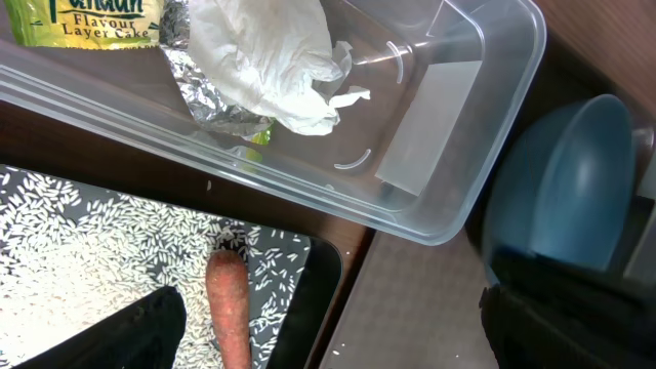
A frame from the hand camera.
1. In its own camera frame, must the tool tip rise or drop to point straight at the yellow-green wrapper? Return JSON.
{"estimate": "up"}
2. If the gripper moves 9 inches in the direction it points, is it still short of the carrot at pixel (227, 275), or not? Return JSON.
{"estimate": false}
3. You're trying to reach the carrot. Move left or right? Return JSON.
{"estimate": "left"}
4. left or right of the gripper, the yellow-green wrapper? Return JSON.
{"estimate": "left"}
5. Is the gripper going to be short of the yellow-green wrapper even after moving 10 inches in the direction it points? Return JSON.
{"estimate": false}
